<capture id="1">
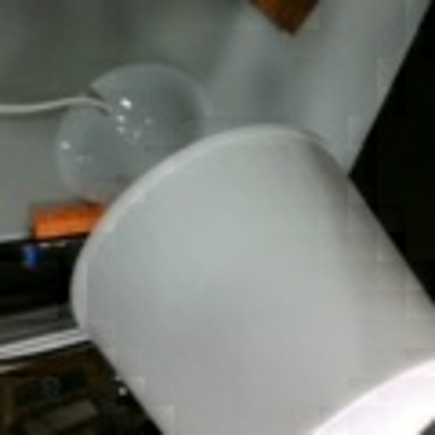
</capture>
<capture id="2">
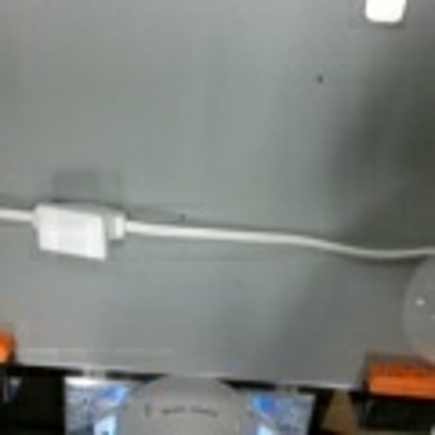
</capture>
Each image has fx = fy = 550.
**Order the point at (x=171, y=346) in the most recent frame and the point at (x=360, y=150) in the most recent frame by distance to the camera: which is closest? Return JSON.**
{"estimate": "point at (x=360, y=150) in the most recent frame"}

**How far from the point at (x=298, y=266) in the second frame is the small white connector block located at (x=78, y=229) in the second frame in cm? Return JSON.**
{"estimate_cm": 14.9}

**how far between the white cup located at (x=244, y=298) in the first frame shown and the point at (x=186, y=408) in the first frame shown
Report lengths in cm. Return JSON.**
{"estimate_cm": 6.0}

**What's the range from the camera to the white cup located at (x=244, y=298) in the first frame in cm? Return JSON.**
{"estimate_cm": 24.8}

